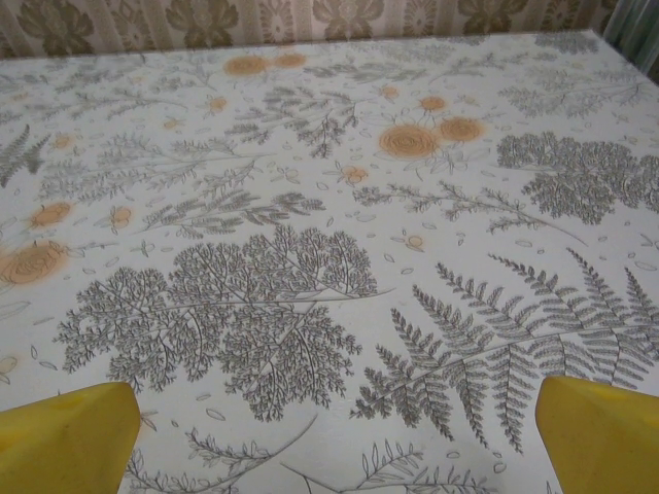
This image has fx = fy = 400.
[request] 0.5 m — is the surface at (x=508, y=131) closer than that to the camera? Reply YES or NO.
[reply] YES
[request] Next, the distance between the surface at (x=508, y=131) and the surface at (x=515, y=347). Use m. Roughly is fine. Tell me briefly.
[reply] Around 0.17 m.
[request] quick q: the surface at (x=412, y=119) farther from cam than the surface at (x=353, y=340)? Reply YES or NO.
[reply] YES
